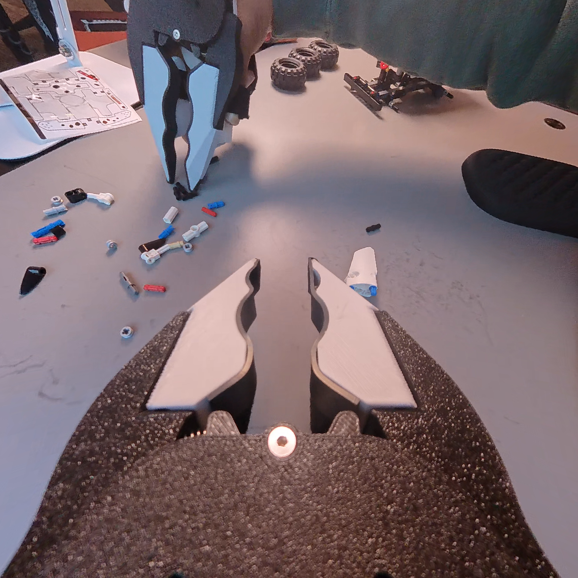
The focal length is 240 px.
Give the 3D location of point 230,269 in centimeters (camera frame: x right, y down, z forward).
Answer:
(-5.1, -1.7, 21.2)

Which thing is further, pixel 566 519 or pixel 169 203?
pixel 169 203

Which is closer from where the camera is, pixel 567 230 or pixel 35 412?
pixel 35 412

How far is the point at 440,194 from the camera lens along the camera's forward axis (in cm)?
29.6

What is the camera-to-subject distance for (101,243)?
0.689 ft

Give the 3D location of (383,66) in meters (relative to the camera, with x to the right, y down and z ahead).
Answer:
(0.142, -0.335, 0.365)

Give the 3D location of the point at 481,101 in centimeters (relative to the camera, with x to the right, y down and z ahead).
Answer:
(34.9, -34.1, 44.0)

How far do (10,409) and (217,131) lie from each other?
0.248 m

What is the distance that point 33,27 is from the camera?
160.9 centimetres

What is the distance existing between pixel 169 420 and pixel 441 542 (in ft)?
0.192

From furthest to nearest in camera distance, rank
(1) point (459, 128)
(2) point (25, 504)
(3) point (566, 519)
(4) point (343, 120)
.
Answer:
(1) point (459, 128)
(4) point (343, 120)
(3) point (566, 519)
(2) point (25, 504)

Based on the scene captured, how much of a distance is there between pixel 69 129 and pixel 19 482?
1.073 ft

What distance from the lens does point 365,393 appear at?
6.6 cm

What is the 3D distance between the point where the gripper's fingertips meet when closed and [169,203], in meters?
0.165

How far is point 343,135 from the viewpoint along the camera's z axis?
1.104 ft

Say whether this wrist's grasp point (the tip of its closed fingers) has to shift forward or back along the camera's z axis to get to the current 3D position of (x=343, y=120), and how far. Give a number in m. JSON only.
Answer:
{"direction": "forward", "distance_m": 0.204}

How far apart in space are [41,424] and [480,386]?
0.296 m

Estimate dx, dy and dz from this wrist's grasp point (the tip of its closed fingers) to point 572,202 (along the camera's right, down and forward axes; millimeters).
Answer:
(326, -85, 127)

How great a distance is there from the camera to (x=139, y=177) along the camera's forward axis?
255 mm

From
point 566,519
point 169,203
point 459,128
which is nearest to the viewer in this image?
point 566,519

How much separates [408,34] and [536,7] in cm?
9.1

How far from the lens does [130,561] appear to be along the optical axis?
38mm

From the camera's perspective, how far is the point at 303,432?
0.519ft

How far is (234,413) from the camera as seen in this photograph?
7.4 cm

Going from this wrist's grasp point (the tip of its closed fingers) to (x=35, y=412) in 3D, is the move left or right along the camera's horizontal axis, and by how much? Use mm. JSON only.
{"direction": "left", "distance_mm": 153}

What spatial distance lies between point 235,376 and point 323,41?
592mm

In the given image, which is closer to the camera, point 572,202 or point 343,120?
point 572,202
